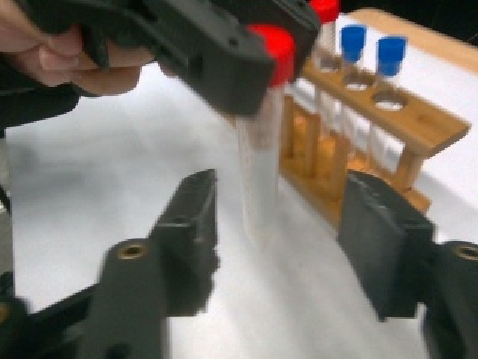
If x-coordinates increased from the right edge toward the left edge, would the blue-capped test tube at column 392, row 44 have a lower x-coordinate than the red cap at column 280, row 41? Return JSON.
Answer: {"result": "yes"}
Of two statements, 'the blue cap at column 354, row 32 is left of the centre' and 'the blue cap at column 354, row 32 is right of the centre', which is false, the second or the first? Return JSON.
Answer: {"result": "the first"}
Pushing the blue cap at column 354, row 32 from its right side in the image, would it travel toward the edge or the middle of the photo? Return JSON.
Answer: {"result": "the middle"}
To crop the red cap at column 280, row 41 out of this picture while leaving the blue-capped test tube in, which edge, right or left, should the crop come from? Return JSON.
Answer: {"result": "left"}
